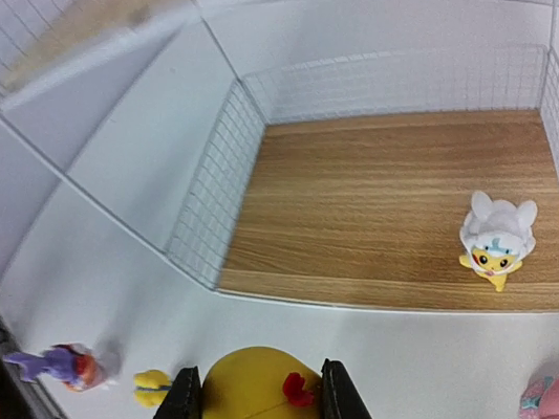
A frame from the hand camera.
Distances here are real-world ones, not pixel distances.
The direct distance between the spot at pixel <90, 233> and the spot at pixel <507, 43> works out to 51.6 centimeters.
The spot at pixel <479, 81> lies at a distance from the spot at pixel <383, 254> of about 18.2 centimeters.
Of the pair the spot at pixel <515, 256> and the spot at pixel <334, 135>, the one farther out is the spot at pixel <334, 135>.
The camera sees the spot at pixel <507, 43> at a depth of 24.1 centimeters.
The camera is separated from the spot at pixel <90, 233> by 43.6 centimeters.
